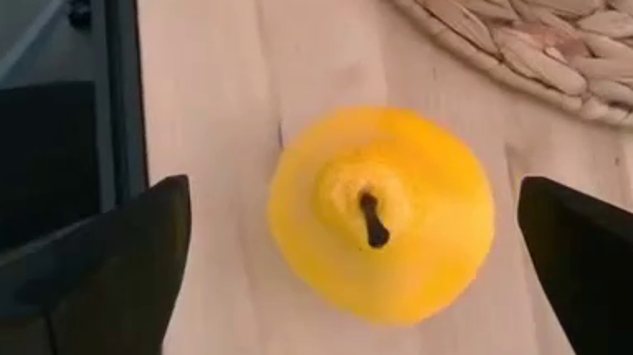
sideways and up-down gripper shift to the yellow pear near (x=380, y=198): 0.006 meters to the right, 0.012 meters down
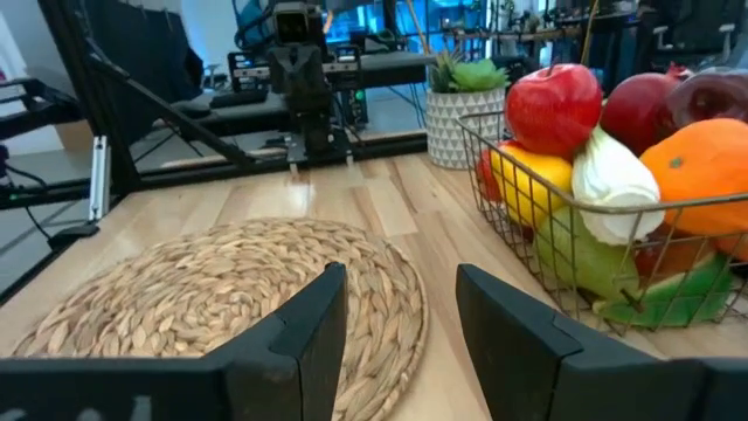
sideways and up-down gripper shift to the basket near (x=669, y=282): 0.207 meters to the right, 0.090 meters down
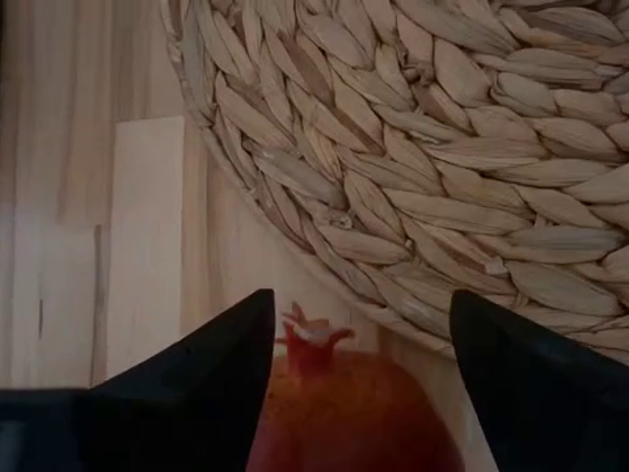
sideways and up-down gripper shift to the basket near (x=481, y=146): 0.042 meters to the right, 0.036 meters up
